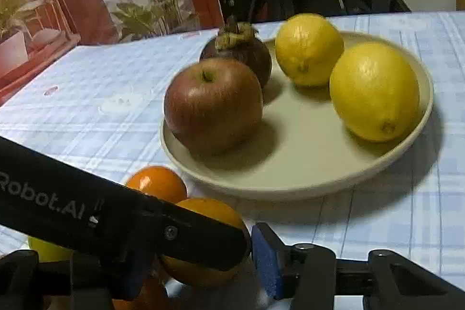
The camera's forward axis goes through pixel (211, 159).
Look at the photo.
Q1. Give three numbers, x, y, z, in m: the position of the red apple relative to the camera, with axes x right, y down, z forward.
A1. 0.007, -0.026, 0.210

